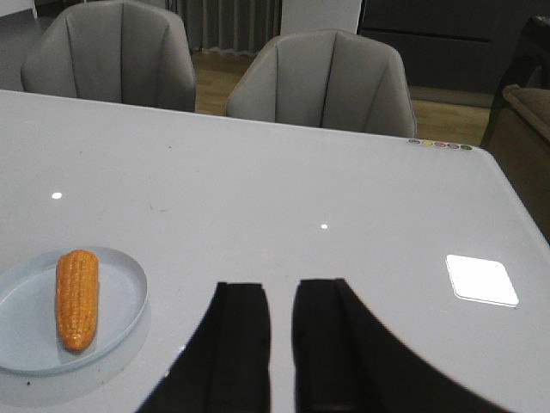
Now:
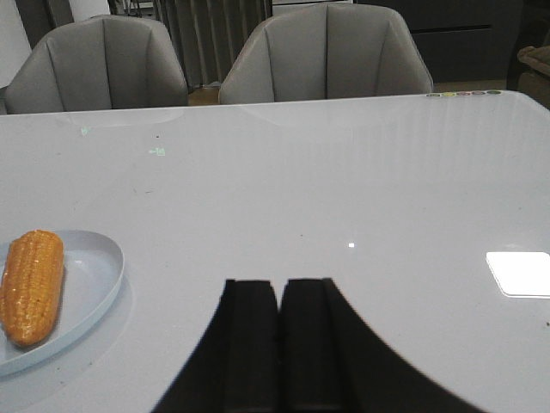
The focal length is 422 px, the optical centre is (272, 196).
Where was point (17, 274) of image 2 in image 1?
[69, 291]
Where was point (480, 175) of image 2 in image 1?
[435, 239]
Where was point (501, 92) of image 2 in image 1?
[472, 148]
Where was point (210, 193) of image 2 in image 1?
[215, 220]
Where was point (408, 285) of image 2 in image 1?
hidden
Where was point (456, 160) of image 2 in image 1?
[419, 219]
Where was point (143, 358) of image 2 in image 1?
[163, 370]
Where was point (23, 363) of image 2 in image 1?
[74, 364]
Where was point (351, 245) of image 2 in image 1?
hidden
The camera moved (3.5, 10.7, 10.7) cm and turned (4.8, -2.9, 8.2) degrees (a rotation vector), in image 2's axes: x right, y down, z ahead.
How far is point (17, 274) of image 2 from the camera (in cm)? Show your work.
In image 1: (69, 291)
Lens distortion: small
Without the rotation = (69, 291) rotated by (-4.8, 2.9, -8.2) degrees = (108, 353)
Shift in x = 108 - 17 = 91 px
Pixels from centre = 108 - 272 = -164 px
Depth = (focal length * move right - pixels from centre * move ahead) / shift = (422 * 3.5 - (-164) * 10.7) / 91 = (1477 - (-1754.8)) / 91 = 3231.8 / 91 = 35.5 cm
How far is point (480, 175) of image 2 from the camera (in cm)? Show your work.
In image 1: (435, 239)
Lens distortion: small
Without the rotation = (435, 239) rotated by (-4.8, 2.9, -8.2) degrees = (469, 250)
Shift in y = 250 - 175 = 75 px
Pixels from centre = 250 - 196 = 54 px
Depth = (focal length * move down - pixels from centre * move ahead) / shift = (422 * 10.7 - 54 * 10.7) / 75 = (4515.4 - 577.8) / 75 = 3937.6 / 75 = 52.5 cm
